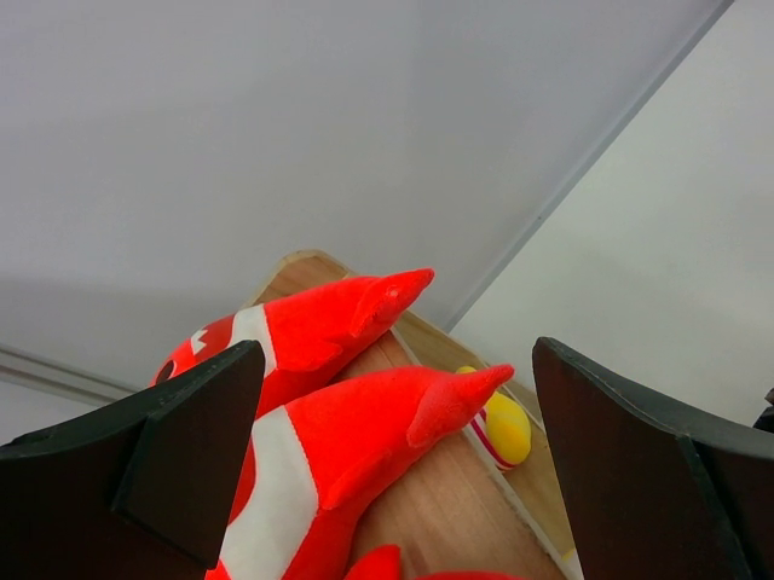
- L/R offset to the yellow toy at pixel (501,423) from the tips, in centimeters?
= right: 9.6
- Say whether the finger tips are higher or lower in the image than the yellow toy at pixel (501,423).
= higher
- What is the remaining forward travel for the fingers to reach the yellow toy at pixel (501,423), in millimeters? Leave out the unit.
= 103
